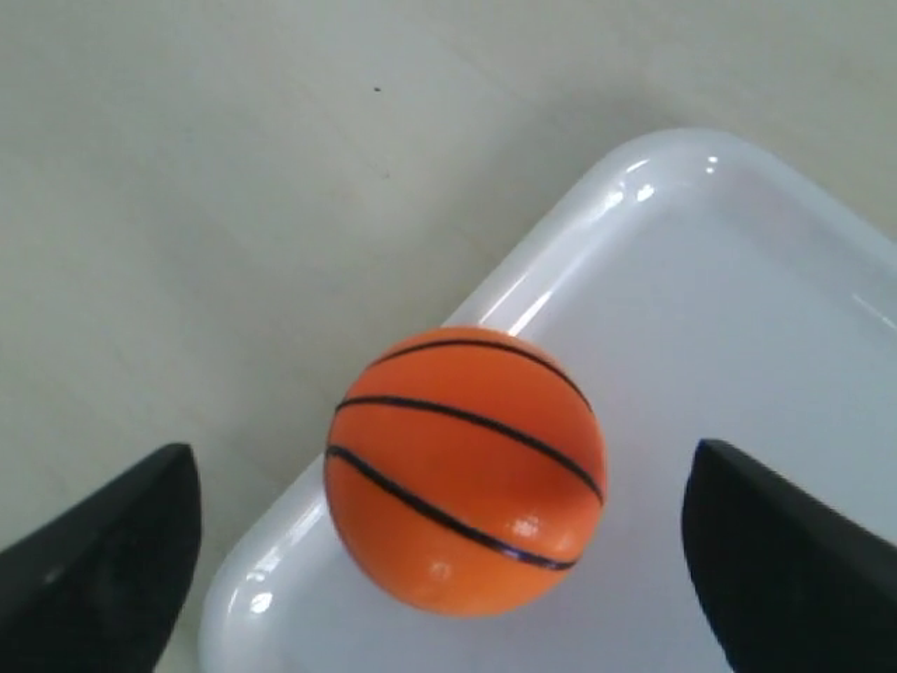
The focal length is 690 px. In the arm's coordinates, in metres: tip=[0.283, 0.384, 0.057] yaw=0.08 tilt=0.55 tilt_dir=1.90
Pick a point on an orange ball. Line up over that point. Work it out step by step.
Orange ball: at (466, 470)
Going straight down, the gripper lands at: (444, 490)
Offset right in the picture ≈ 0.003 m
Offset up in the picture ≈ 0.004 m
Picture right, in the arm's axes = (cos(yaw), sin(yaw)) = (cos(0.08), sin(0.08)) = (0.997, 0.080)
Picture up, in the arm's axes = (-sin(yaw), cos(yaw)) = (-0.080, 0.997)
Move = offset right × picture right + offset up × picture up = 0.003 × (0.997, 0.080) + 0.004 × (-0.080, 0.997) = (0.003, 0.004) m
Goal = tip + move = (0.283, 0.384) + (0.003, 0.004) = (0.286, 0.388) m
Length of the move = √(0.003² + 0.004²) = 0.005 m
Lined up to begin with (within 0.02 m)? 0.005 < 0.02, so yes
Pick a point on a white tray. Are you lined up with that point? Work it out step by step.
White tray: at (729, 310)
Going straight down, the gripper lands at: (444, 490)
Offset right in the picture ≈ 0.068 m
Offset up in the picture ≈ 0.044 m
Picture right, in the arm's axes = (cos(yaw), sin(yaw)) = (cos(0.08), sin(0.08)) = (0.997, 0.080)
Picture up, in the arm's axes = (-sin(yaw), cos(yaw)) = (-0.080, 0.997)
Move = offset right × picture right + offset up × picture up = 0.068 × (0.997, 0.080) + 0.044 × (-0.080, 0.997) = (0.064, 0.049) m
Goal = tip + move = (0.283, 0.384) + (0.064, 0.049) = (0.347, 0.433) m
Length of the move = √(0.064² + 0.049²) = 0.081 m
Lined up (within 0.02 m)? 0.081 ≥ 0.02, so no
